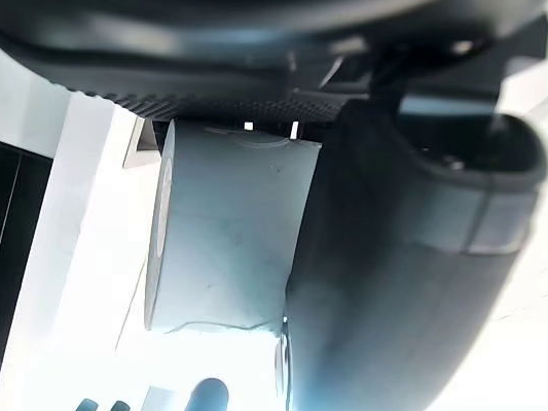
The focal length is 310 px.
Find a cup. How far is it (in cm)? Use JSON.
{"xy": [228, 238], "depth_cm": 8.6}
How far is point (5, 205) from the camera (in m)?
0.328
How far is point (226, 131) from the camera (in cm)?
9.7
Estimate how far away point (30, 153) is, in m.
0.318
